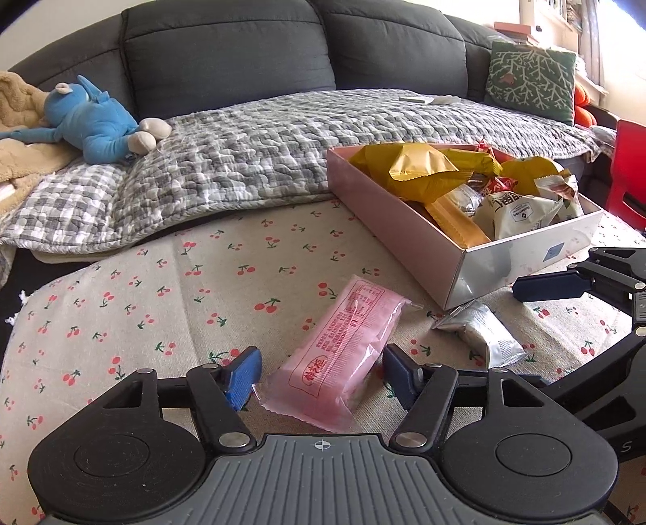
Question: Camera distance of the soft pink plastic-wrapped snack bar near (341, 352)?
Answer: Around 13.5 cm

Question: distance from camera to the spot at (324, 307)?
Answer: Around 19.6 cm

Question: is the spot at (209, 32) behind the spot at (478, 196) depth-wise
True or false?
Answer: True

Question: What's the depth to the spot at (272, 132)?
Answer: Around 32.9 cm

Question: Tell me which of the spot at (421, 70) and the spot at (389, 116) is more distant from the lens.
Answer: The spot at (421, 70)

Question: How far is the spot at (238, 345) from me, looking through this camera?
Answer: Around 17.1 cm

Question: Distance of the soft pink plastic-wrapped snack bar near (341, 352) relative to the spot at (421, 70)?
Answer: Around 103.1 cm

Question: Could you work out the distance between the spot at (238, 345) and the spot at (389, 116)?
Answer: Around 36.8 cm

